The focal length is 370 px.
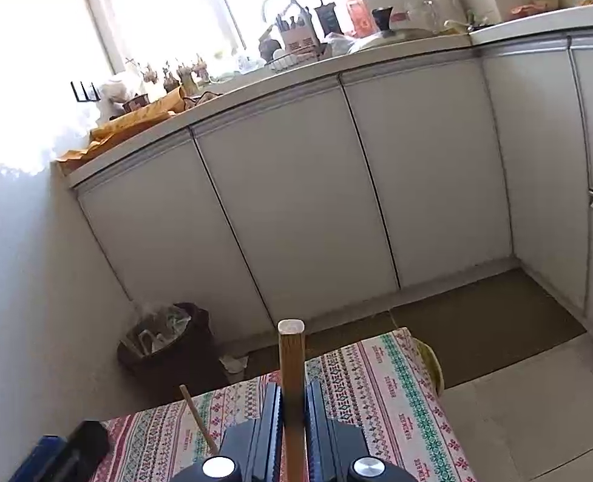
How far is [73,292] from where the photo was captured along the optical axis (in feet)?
2.68

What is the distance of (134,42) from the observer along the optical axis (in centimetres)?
138.3

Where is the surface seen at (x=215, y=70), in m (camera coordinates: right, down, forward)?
(-0.323, -0.707, 1.398)

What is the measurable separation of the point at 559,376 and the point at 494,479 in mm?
311

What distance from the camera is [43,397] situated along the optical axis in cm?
58.3

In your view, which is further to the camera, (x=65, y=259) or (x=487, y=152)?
(x=487, y=152)

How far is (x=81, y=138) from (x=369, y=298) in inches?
41.80

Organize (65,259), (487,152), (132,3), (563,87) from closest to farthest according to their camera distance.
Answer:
(563,87) < (65,259) < (487,152) < (132,3)

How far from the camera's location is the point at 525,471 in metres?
0.51

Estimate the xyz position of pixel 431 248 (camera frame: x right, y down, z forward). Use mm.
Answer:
(392, 13, 1042)

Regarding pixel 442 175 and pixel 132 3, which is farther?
pixel 132 3

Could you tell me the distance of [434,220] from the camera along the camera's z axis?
1.01 m

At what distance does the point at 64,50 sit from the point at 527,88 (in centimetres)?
143.6

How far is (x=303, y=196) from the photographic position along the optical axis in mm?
978

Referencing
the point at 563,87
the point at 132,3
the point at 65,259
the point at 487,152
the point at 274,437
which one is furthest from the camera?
the point at 132,3

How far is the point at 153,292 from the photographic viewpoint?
1.06 meters

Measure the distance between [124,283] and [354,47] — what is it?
0.99 m

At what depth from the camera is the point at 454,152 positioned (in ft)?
3.08

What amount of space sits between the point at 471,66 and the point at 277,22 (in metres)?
0.79

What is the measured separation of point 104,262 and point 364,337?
2.631 feet

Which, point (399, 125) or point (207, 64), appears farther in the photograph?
point (207, 64)

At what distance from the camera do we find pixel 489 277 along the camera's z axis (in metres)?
1.09

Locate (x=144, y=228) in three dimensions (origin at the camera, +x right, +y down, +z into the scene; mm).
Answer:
(-422, -45, 990)
